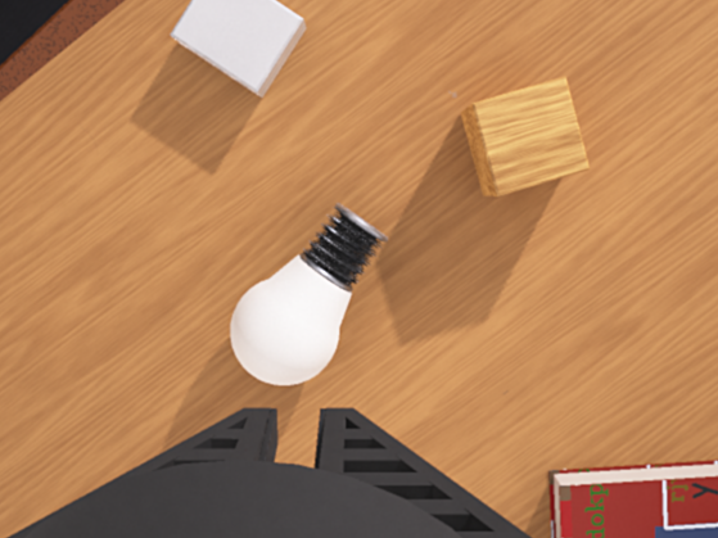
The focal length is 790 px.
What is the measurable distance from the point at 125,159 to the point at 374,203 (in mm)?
105

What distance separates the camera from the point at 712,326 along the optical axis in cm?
33.6

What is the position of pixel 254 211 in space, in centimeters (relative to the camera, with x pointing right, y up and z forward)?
(-4.4, 2.4, 33.1)

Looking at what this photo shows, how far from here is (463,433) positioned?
0.341 meters

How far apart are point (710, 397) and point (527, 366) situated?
0.080 m

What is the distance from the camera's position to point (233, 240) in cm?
33.3

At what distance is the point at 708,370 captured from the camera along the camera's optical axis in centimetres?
33.8

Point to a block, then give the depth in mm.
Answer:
(524, 138), 293 mm

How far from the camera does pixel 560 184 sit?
330 millimetres

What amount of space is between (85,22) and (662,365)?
0.280 m

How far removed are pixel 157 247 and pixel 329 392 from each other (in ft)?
0.313

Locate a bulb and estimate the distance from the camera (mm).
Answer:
[303,304], 297 mm

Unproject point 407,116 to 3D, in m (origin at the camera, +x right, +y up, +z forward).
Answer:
(0.020, 0.063, 0.328)

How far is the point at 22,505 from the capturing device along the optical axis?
0.344 metres

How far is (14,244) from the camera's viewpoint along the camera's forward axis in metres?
0.333

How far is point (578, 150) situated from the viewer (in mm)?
294
